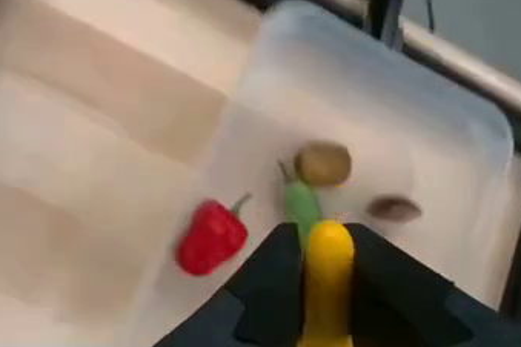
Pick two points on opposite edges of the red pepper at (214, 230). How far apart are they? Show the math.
Actual size ≈ 2.6 cm
Edges: (192, 220), (244, 245)
Apparent size = √((244 - 192)² + (245 - 220)²) = 58 px
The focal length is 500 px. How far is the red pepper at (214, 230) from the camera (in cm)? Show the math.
Depth = focal length × actual size / apparent size = 500 × 2.6 / 58 = 22.4 cm
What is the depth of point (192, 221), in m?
0.231
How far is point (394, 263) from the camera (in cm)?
8.5
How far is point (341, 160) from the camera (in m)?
0.261
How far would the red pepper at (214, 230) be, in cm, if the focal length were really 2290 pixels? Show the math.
Depth = focal length × actual size / apparent size = 2290 × 2.6 / 58 = 102.7 cm
